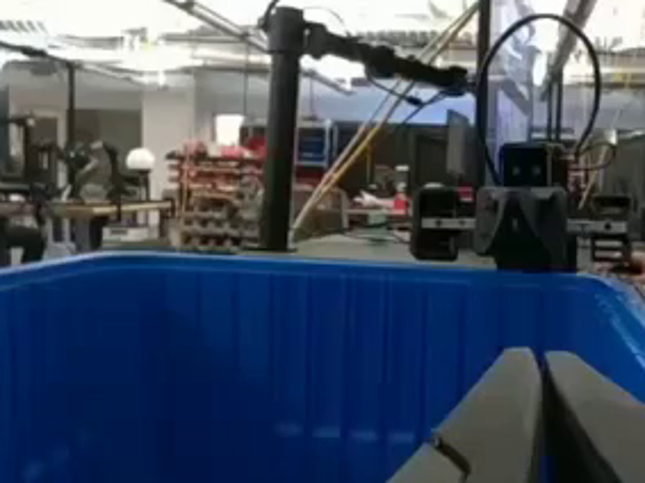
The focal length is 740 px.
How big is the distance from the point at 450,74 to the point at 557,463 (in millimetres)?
1323

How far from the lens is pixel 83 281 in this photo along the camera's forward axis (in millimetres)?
619

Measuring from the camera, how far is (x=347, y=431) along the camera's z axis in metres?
0.619

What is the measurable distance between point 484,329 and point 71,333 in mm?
314

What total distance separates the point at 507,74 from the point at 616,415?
1.258 metres

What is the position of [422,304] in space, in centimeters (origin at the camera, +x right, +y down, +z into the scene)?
(8.3, 5.1, 59.7)

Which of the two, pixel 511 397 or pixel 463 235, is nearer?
pixel 511 397

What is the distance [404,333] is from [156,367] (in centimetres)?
21.7

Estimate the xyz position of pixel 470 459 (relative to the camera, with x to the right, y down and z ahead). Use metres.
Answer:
(0.014, 0.021, 0.069)

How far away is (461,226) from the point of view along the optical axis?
2.040 ft

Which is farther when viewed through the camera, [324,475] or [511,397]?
[324,475]

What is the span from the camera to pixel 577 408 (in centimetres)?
8.0

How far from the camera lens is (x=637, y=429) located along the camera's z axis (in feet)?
0.237

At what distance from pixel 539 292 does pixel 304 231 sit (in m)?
0.925

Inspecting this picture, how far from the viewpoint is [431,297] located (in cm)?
59.4

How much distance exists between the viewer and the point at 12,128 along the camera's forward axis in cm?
453.5

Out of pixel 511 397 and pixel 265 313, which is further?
pixel 265 313

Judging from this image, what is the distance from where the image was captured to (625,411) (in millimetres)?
77

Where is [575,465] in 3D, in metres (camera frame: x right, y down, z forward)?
(0.028, 0.025, 0.079)

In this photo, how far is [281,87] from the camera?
1223 millimetres

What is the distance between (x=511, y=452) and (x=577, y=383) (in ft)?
0.072
